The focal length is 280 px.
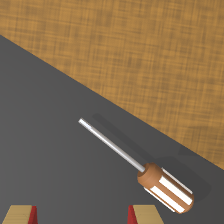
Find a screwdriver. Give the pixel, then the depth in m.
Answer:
(154, 178), 0.195 m

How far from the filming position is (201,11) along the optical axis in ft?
0.702

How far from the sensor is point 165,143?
0.706 ft

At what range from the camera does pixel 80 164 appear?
20.4cm

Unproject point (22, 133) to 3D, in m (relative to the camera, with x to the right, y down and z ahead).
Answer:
(-0.065, 0.015, 0.195)

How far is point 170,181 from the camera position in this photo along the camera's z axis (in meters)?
0.199

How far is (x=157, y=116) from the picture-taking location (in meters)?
0.213

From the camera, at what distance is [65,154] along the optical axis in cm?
20.2

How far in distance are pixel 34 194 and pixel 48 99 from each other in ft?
0.236

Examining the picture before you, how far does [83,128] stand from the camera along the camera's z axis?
0.666 ft

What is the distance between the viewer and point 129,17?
0.205 metres

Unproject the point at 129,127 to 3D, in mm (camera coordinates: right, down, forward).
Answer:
(12, 12, 209)
